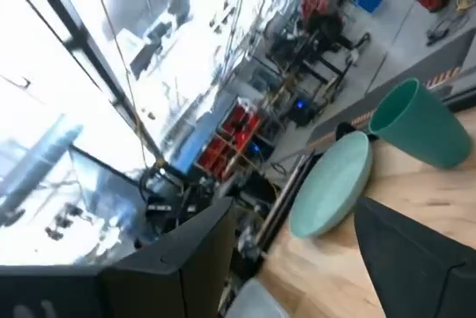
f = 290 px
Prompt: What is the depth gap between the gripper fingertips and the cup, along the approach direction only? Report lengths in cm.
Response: 22 centimeters.

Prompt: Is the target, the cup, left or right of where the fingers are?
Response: Right.

